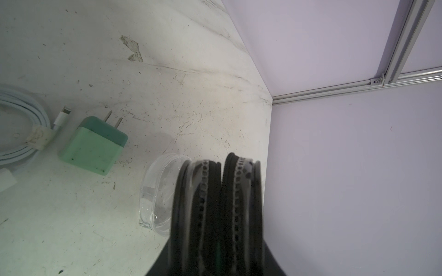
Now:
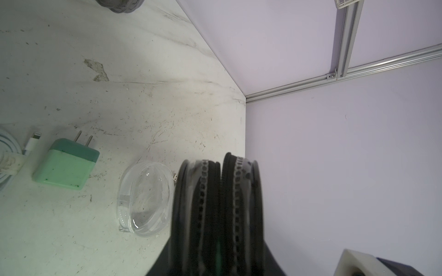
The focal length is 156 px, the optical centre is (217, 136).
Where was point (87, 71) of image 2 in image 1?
[123, 48]
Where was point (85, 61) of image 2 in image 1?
[121, 37]
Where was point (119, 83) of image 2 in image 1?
[152, 66]
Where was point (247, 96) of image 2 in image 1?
[274, 98]
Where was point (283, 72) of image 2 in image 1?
[319, 73]
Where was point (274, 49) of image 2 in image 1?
[313, 46]
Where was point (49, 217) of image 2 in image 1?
[71, 201]
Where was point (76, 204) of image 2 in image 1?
[99, 190]
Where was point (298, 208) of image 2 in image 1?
[324, 225]
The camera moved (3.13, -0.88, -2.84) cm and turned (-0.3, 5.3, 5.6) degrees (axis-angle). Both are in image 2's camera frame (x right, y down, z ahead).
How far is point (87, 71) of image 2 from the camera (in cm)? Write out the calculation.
Match in image 1: (123, 48)
Lens distortion: small, but non-square pixels can throw off triangulation
Depth ~ 21.6 cm
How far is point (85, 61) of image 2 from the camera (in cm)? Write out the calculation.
Match in image 1: (121, 37)
Lens distortion: small, but non-square pixels can throw off triangulation
Depth ~ 21.5 cm
